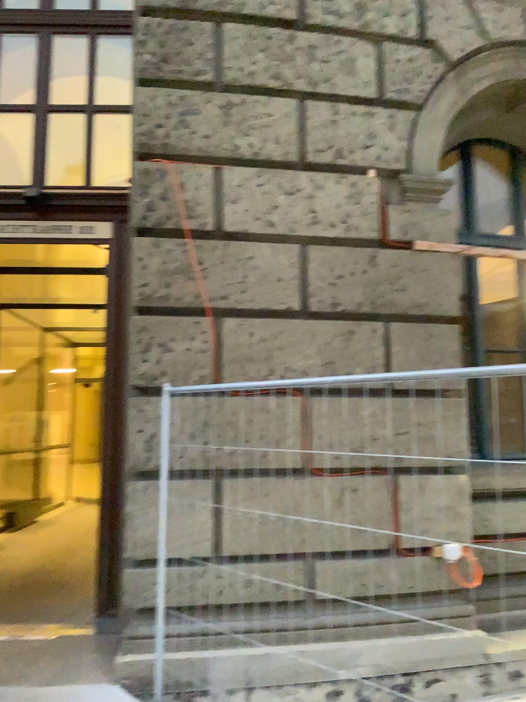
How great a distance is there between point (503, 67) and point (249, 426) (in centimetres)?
328

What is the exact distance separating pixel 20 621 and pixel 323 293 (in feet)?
10.3

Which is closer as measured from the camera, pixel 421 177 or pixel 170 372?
pixel 170 372

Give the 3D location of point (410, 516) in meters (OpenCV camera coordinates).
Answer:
(0.94, 1.06, 3.85)

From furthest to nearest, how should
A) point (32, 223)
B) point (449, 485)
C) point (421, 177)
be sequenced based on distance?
point (32, 223), point (421, 177), point (449, 485)

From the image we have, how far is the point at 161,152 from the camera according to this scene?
12.8 ft

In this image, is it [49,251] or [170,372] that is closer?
[170,372]

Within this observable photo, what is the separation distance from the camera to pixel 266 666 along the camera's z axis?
10.8 feet

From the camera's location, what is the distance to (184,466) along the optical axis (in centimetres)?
369

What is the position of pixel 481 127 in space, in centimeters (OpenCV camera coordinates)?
(173, -178, 475)

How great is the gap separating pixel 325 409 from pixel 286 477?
49 centimetres

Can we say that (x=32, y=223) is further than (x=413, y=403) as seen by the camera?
Yes

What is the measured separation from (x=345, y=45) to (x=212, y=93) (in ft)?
3.38

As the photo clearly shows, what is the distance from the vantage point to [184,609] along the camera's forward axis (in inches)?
143

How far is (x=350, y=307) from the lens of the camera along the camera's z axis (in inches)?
157

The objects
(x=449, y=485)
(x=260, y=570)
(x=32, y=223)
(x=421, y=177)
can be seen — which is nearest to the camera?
(x=260, y=570)

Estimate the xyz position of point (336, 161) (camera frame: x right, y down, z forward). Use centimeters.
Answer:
(51, -130, 410)

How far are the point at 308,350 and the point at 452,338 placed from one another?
0.99 m

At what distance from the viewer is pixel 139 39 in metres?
3.97

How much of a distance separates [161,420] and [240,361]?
2.41 feet

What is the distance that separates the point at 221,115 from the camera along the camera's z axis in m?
4.00

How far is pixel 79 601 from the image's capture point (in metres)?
4.60

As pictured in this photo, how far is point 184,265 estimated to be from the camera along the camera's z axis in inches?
151
